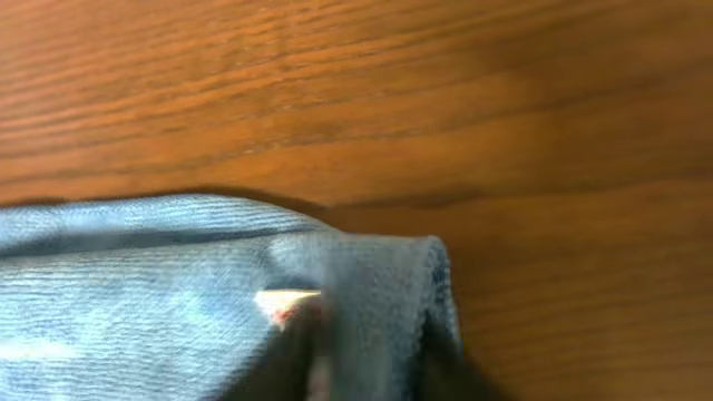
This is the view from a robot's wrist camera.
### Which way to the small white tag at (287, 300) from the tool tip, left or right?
From the hand's current position, the small white tag at (287, 300) is to the left.

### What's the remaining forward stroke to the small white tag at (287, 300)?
Measured along the approach axis, the fingertips are short of the small white tag at (287, 300) by 1.4 cm.

